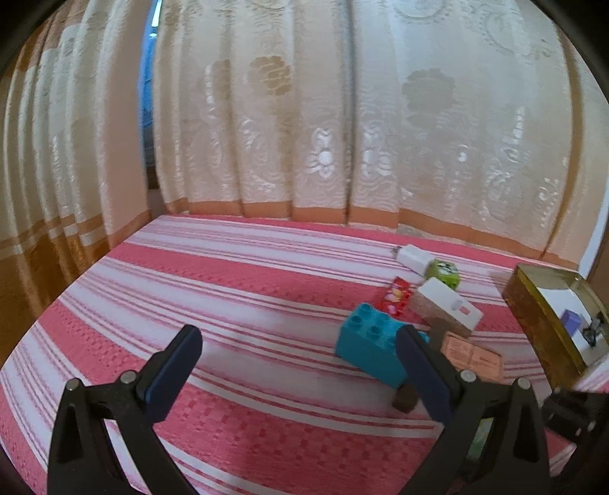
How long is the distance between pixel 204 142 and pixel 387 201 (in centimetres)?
32.9

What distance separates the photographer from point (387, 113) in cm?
26.5

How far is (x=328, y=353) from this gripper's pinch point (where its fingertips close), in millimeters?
73

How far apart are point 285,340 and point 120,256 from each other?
0.307m

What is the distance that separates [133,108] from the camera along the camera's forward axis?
0.286 m

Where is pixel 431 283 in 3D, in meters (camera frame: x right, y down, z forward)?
(0.145, 0.025, 0.223)

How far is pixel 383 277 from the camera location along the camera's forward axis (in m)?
0.277

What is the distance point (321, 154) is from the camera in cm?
33.3

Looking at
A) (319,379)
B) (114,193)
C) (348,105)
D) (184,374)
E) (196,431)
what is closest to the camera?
(184,374)

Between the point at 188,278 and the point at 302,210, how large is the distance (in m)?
0.223

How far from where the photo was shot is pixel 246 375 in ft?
0.533

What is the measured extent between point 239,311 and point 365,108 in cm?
30.9

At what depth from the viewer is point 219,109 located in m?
0.314

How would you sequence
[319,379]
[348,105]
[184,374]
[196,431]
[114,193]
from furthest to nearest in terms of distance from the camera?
[114,193] > [348,105] > [319,379] > [196,431] > [184,374]

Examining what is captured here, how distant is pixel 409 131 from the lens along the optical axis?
1.020 feet

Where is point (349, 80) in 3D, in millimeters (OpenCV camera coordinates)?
(75, -261, 257)

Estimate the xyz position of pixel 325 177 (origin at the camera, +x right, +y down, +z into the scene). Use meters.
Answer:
(0.044, -0.133, 0.355)

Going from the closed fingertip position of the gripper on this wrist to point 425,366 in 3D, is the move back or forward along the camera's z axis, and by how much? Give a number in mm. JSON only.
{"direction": "back", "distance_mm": 56}

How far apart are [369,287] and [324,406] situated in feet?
0.501

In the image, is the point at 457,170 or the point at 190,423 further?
the point at 457,170

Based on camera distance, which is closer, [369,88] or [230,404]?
[230,404]

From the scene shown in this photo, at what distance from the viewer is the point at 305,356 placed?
0.181 meters

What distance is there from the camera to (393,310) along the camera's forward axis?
0.600 ft

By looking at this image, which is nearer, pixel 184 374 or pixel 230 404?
pixel 184 374

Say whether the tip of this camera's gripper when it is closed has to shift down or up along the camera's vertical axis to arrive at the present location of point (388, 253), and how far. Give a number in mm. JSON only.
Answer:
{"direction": "up", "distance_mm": 45}

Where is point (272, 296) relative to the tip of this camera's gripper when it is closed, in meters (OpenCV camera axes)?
(-0.027, 0.004, 0.114)

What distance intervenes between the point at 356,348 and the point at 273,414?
7.8cm
